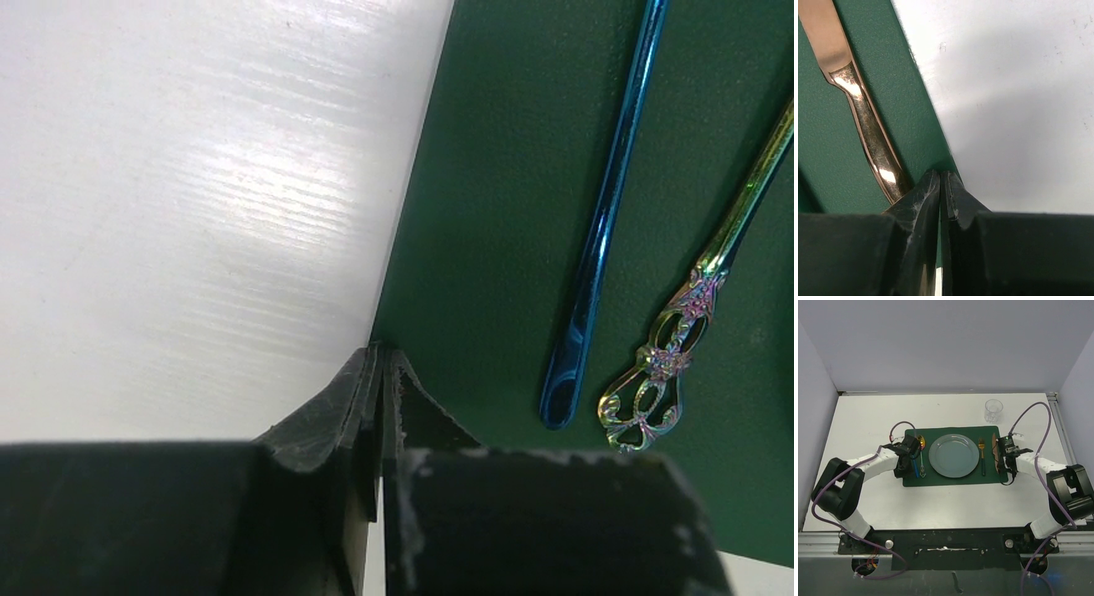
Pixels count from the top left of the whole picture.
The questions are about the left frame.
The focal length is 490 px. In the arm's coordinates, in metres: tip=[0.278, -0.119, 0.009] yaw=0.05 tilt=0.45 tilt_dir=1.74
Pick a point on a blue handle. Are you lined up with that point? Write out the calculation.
Blue handle: at (608, 211)
Going straight down, the gripper lands at: (387, 355)
Offset right in the picture ≈ 0.055 m
Offset up in the picture ≈ 0.048 m
Picture right, in the arm's axes = (cos(yaw), sin(yaw)) = (cos(0.05), sin(0.05)) = (0.999, 0.050)
Picture up, in the arm's axes = (-sin(yaw), cos(yaw)) = (-0.050, 0.999)
Move = offset right × picture right + offset up × picture up = 0.055 × (0.999, 0.050) + 0.048 × (-0.050, 0.999) = (0.053, 0.051) m
Goal = tip + move = (0.278, -0.119) + (0.053, 0.051) = (0.331, -0.068) m
Length of the move = √(0.053² + 0.051²) = 0.074 m
Lined up (within 0.02 m)? 0.074 ≥ 0.02, so no
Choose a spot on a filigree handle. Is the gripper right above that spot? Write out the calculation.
Filigree handle: at (676, 360)
Going straight down, the gripper lands at: (387, 355)
Offset right in the picture ≈ 0.082 m
Offset up in the picture ≈ 0.006 m
Picture right, in the arm's axes = (cos(yaw), sin(yaw)) = (cos(0.05), sin(0.05)) = (0.999, 0.050)
Picture up, in the arm's axes = (-sin(yaw), cos(yaw)) = (-0.050, 0.999)
Move = offset right × picture right + offset up × picture up = 0.082 × (0.999, 0.050) + 0.006 × (-0.050, 0.999) = (0.082, 0.010) m
Goal = tip + move = (0.278, -0.119) + (0.082, 0.010) = (0.360, -0.109) m
Length of the move = √(0.082² + 0.010²) = 0.083 m
Lined up (within 0.02 m)? 0.083 ≥ 0.02, so no
